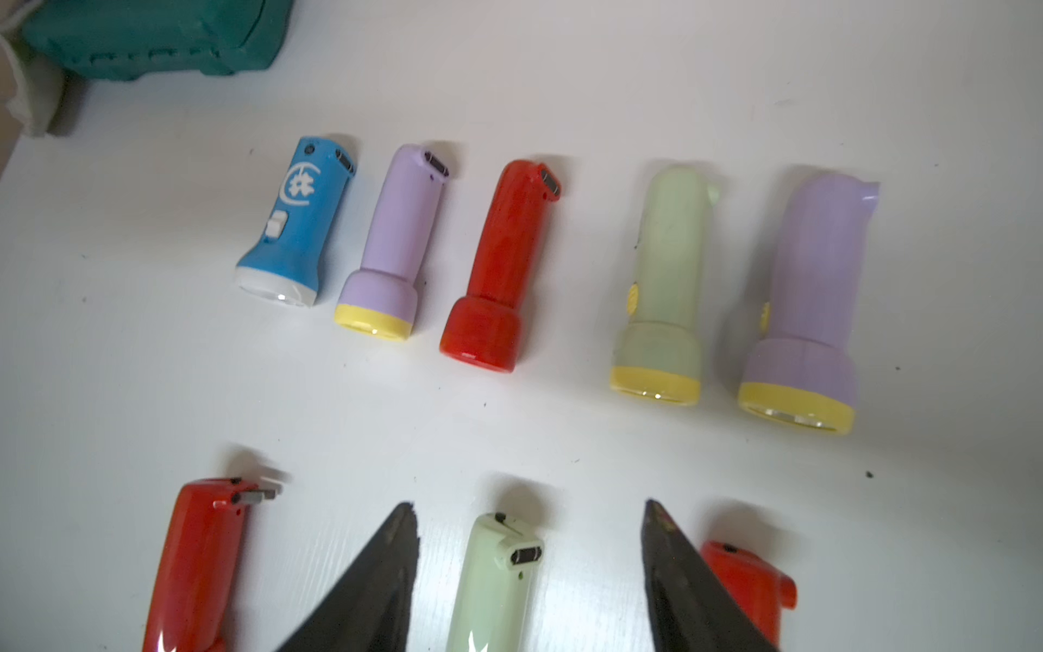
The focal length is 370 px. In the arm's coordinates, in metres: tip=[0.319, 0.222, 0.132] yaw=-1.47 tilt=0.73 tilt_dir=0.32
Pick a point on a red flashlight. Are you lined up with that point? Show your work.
Red flashlight: at (483, 327)
Going straight down, the gripper lands at: (573, 469)
Gap right in the image ~ -0.046 m
Gap up in the image ~ 0.073 m
Image right, in the arm's axes = (cos(yaw), sin(yaw)) = (cos(-1.47), sin(-1.47)) = (0.101, -0.995)
Image up, in the arm's axes = (-sin(yaw), cos(yaw)) = (0.995, 0.101)
Move = gap right * image right + gap up * image up = -0.046 * (0.101, -0.995) + 0.073 * (0.995, 0.101) = (0.068, 0.053) m
Target = tip + move = (0.319, 0.222) + (0.068, 0.053) = (0.387, 0.275) m
Length of the move = sqrt(0.068**2 + 0.053**2) = 0.086 m
Lined up (within 0.02 m)? 0.086 >= 0.02, so no
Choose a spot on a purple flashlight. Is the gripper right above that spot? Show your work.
Purple flashlight: at (375, 311)
Going straight down, the gripper lands at: (573, 469)
Gap right in the image ~ -0.115 m
Gap up in the image ~ 0.085 m
Image right, in the arm's axes = (cos(yaw), sin(yaw)) = (cos(-1.47), sin(-1.47)) = (0.101, -0.995)
Image up, in the arm's axes = (-sin(yaw), cos(yaw)) = (0.995, 0.101)
Move = gap right * image right + gap up * image up = -0.115 * (0.101, -0.995) + 0.085 * (0.995, 0.101) = (0.073, 0.123) m
Target = tip + move = (0.319, 0.222) + (0.073, 0.123) = (0.392, 0.345) m
Length of the move = sqrt(0.073**2 + 0.123**2) = 0.143 m
Lined up (within 0.02 m)? 0.143 >= 0.02, so no
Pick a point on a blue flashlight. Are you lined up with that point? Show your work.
Blue flashlight: at (277, 270)
Going straight down, the gripper lands at: (573, 469)
Gap right in the image ~ -0.190 m
Gap up in the image ~ 0.114 m
Image right, in the arm's axes = (cos(yaw), sin(yaw)) = (cos(-1.47), sin(-1.47)) = (0.101, -0.995)
Image up, in the arm's axes = (-sin(yaw), cos(yaw)) = (0.995, 0.101)
Move = gap right * image right + gap up * image up = -0.190 * (0.101, -0.995) + 0.114 * (0.995, 0.101) = (0.094, 0.201) m
Target = tip + move = (0.319, 0.222) + (0.094, 0.201) = (0.413, 0.423) m
Length of the move = sqrt(0.094**2 + 0.201**2) = 0.222 m
Lined up (within 0.02 m)? 0.222 >= 0.02, so no
